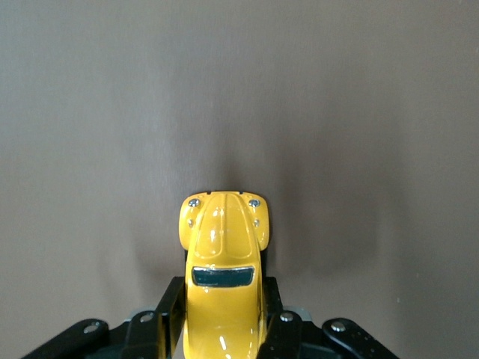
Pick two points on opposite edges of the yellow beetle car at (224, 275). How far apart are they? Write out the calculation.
Real size ≈ 3.7 cm
Opposite edges: (185, 275), (262, 275)
Apparent size = 262 - 185 = 77 px
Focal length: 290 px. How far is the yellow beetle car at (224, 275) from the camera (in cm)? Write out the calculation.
Distance = focal length * real size / apparent size = 290 * 3.7 / 77 = 13.9 cm
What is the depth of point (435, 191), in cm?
16.7
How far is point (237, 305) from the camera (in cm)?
13.5
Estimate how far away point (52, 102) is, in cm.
16.0
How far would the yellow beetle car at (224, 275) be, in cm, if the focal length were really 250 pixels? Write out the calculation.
Distance = focal length * real size / apparent size = 250 * 3.7 / 77 = 12.0 cm
